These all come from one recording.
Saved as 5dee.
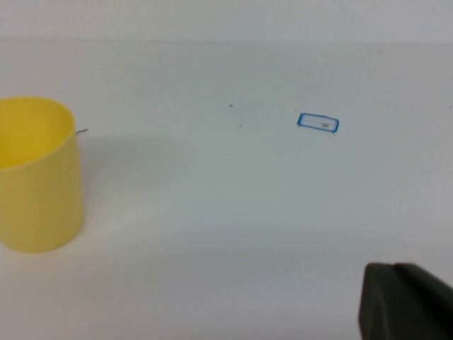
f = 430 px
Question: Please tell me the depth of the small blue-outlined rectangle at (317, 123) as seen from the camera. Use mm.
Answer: About 418 mm.

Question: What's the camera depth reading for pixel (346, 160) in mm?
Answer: About 380 mm.

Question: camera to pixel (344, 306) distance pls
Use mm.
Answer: About 276 mm.

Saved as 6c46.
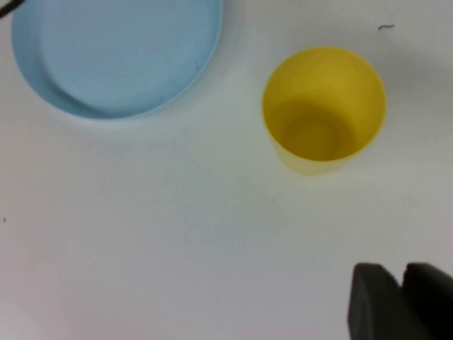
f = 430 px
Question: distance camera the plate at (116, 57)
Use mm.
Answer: About 401 mm.

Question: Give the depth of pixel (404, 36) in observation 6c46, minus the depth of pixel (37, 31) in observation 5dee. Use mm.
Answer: -151 mm.

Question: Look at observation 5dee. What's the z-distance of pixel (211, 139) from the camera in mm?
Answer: About 395 mm.

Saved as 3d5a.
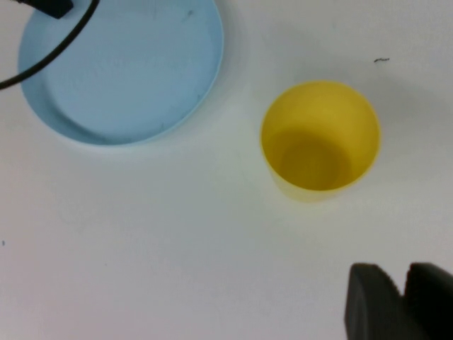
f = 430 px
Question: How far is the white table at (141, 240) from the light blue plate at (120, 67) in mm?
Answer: About 168 mm.

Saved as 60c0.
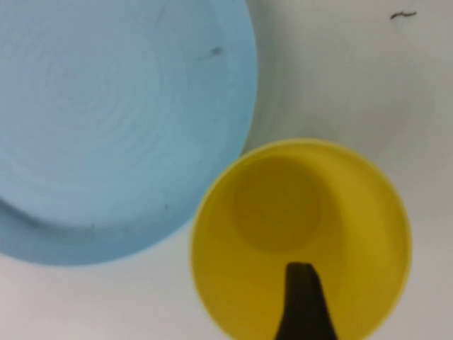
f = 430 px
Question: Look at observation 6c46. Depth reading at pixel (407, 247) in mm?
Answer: About 342 mm.

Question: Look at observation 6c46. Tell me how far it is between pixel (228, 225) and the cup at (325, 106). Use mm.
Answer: About 126 mm.

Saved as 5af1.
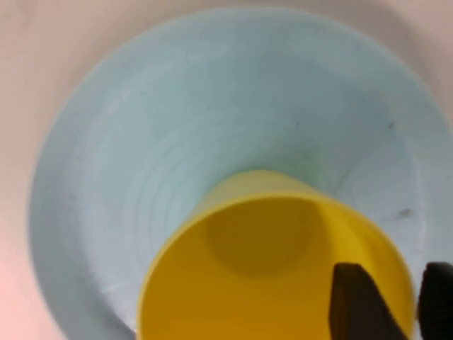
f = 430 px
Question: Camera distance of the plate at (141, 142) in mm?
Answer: About 205 mm.

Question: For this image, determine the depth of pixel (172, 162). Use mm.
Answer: About 208 mm.

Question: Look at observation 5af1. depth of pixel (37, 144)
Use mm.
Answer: About 211 mm.

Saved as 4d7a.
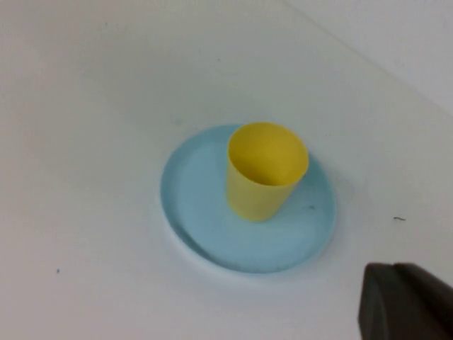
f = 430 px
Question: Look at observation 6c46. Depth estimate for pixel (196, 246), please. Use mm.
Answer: About 361 mm.

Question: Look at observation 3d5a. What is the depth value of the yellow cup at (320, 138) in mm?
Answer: About 359 mm.

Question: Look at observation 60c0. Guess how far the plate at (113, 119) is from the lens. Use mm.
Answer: About 249 mm.

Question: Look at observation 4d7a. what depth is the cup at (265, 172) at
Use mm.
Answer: About 445 mm.

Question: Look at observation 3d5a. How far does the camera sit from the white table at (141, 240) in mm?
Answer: About 374 mm.

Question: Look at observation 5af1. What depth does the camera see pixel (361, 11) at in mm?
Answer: About 194 mm.

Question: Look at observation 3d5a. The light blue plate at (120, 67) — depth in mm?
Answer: About 414 mm.

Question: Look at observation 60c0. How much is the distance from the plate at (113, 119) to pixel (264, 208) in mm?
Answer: About 101 mm.

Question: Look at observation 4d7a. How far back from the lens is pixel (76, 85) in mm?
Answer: About 522 mm.

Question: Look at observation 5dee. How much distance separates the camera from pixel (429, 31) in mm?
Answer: About 539 mm.

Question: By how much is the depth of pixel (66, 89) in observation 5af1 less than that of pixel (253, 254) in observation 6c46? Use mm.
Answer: 147 mm.

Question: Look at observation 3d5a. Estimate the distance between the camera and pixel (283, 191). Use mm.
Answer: About 365 mm.

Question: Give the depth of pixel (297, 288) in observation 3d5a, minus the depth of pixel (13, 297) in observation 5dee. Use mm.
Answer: 79 mm.

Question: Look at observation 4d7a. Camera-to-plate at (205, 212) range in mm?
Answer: About 448 mm.

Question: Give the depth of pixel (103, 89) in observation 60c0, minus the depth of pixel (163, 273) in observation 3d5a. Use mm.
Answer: -119 mm.

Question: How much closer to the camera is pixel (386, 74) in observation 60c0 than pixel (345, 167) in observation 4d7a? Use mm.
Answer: 260 mm.

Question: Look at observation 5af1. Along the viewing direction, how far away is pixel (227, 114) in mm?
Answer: About 201 mm.

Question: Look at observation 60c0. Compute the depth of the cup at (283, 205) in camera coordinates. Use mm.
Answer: About 235 mm.

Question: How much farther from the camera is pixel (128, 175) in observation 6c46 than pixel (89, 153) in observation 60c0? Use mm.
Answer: 127 mm.

